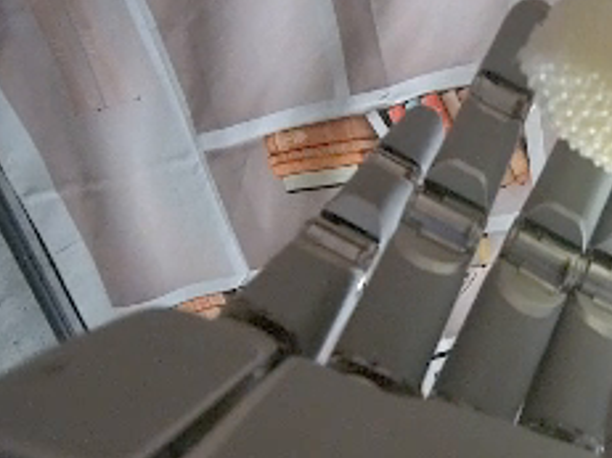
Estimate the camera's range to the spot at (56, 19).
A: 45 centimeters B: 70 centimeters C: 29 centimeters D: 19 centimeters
B
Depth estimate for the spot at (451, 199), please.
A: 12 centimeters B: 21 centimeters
A
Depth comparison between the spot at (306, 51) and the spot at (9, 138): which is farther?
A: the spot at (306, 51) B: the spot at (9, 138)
B
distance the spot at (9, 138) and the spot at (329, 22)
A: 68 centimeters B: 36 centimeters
B
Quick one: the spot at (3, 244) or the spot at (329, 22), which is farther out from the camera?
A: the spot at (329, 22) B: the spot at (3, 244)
B
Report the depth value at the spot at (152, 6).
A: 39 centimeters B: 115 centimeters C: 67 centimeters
C
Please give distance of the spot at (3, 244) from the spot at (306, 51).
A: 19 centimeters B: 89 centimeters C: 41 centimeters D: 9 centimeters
C
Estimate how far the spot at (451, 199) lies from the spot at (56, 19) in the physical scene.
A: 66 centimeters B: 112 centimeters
A
